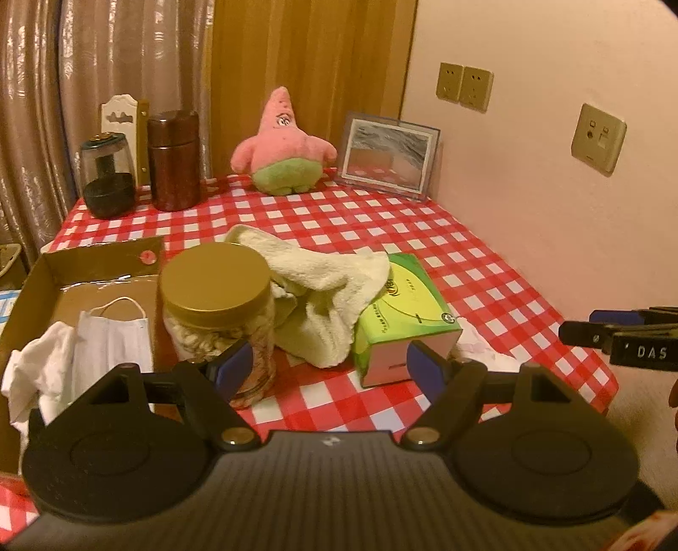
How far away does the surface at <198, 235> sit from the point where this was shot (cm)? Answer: About 52.2 cm
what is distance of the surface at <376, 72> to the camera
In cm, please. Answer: About 69.3 cm
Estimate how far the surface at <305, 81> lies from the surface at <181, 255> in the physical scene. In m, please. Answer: About 0.594 m
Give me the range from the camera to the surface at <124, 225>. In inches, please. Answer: About 20.4 in
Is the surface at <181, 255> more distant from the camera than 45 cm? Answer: Nope
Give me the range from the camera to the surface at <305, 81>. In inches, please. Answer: About 25.8 in
